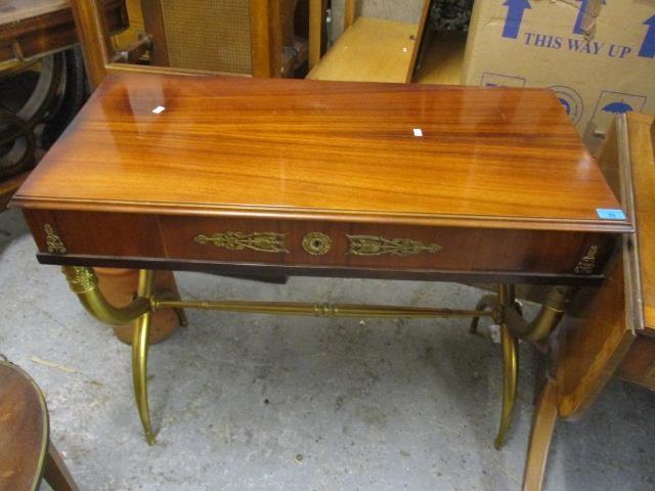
Length of the table drawer (longest side)?
Roughly 103 centimetres.

In the real world which is larger: the gilt brass mount @ (388, 246) or the polished table top?
The polished table top comes out bigger.

